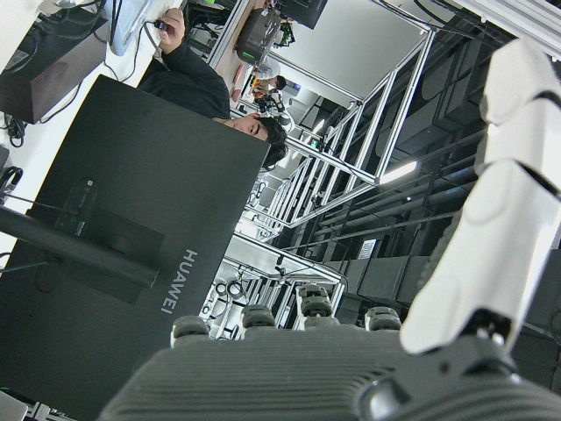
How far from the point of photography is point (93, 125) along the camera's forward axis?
2.208 feet

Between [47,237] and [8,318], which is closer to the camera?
[47,237]

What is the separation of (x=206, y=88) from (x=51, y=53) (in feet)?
3.303

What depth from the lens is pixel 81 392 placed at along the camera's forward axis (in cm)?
64.9

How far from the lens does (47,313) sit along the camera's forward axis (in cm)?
65.0

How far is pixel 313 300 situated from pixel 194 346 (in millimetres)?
98

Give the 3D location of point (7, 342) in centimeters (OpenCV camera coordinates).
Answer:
(-44.2, 20.8, 65.2)

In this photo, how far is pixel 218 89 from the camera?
1.593 m

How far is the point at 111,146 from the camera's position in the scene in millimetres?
669

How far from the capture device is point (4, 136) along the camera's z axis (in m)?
0.676

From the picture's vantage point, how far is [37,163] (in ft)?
2.688

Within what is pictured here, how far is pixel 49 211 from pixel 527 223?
719 mm

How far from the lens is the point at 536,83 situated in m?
0.090

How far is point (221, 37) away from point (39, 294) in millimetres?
1992

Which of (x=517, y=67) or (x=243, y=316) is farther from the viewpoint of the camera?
(x=243, y=316)

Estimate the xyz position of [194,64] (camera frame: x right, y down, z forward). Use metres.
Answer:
(-0.321, -0.547, 1.492)

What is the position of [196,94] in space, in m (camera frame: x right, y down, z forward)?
(-0.322, -0.452, 1.545)

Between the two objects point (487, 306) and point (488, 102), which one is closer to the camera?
point (487, 306)

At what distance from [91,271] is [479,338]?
67.7 centimetres

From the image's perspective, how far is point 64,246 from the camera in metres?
0.560

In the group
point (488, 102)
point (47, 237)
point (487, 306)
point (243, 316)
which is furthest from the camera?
point (47, 237)

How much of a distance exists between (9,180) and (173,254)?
1.122 feet

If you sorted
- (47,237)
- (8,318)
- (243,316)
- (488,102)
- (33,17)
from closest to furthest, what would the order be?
(488,102), (243,316), (33,17), (47,237), (8,318)
